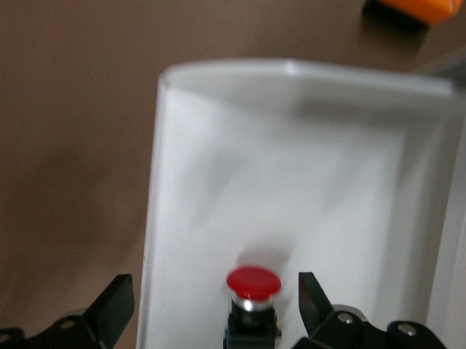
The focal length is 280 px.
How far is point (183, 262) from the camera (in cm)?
24.8
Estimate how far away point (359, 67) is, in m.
0.355
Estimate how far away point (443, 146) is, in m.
0.244
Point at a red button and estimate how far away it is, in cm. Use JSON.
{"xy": [253, 291], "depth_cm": 23.9}
